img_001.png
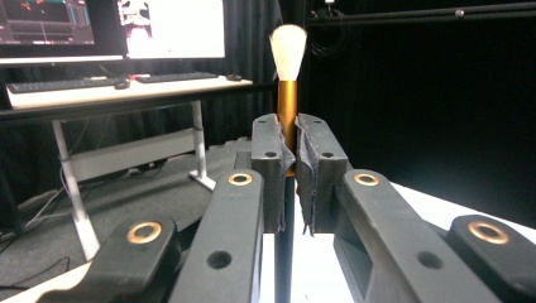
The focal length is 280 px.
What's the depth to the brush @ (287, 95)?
0.4 feet.

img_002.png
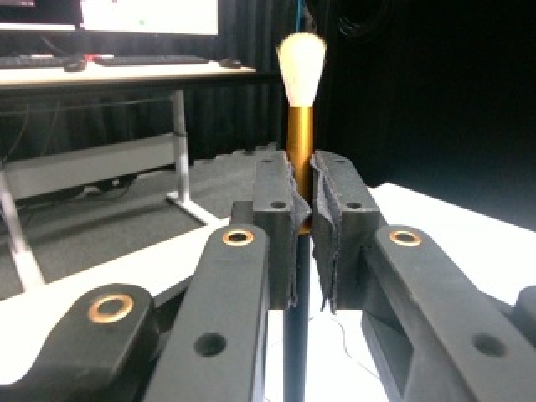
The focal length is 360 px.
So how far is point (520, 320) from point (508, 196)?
3.5 feet.

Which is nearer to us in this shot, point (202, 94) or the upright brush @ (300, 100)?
The upright brush @ (300, 100).

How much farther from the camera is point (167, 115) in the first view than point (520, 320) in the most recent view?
6.5 feet.

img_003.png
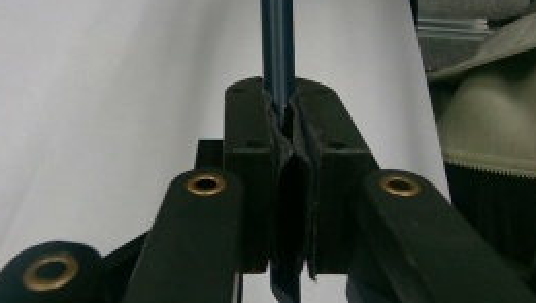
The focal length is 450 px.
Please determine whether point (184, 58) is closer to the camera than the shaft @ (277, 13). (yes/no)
No.

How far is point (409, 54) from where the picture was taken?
1.0 feet.

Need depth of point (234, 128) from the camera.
0.3 feet.

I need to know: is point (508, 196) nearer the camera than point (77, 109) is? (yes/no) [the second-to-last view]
Yes.

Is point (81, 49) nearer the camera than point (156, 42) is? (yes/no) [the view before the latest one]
Yes.

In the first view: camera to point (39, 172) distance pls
5.0 feet.

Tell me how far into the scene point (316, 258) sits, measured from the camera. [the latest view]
0.3 feet.

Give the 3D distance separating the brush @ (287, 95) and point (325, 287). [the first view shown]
1.0 feet.

